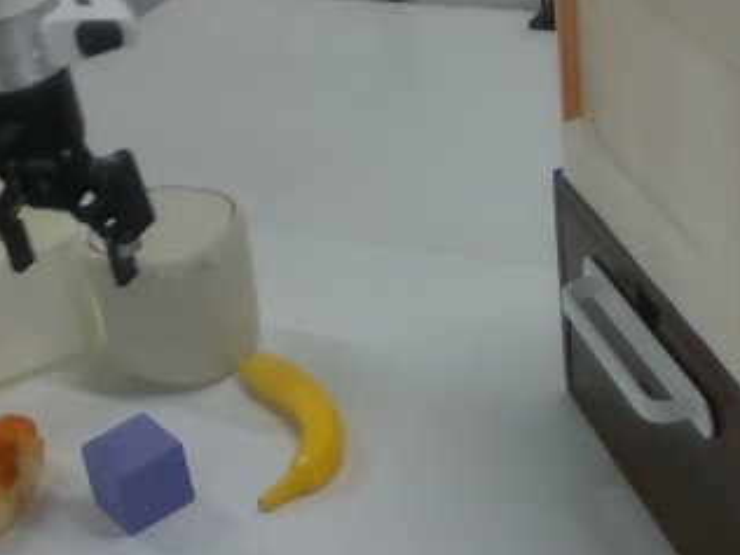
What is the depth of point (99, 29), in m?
0.94
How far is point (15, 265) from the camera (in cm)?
106.1
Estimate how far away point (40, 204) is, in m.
1.01
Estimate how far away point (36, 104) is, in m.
0.94
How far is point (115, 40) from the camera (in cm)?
94.5
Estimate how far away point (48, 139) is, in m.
0.96
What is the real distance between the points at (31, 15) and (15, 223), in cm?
19.7
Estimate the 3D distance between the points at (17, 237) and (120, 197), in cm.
12.6
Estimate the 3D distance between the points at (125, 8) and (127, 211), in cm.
13.7
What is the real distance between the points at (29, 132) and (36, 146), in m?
0.01
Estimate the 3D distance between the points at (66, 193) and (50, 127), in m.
0.05
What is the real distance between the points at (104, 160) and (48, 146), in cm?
3.9
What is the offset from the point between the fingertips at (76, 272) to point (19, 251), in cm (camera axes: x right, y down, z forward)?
-4.3, -1.6, 0.7
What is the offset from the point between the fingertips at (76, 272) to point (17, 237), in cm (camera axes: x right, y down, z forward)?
-4.4, -2.6, 0.2
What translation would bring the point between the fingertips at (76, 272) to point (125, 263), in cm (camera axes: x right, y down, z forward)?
4.2, -0.6, -3.8
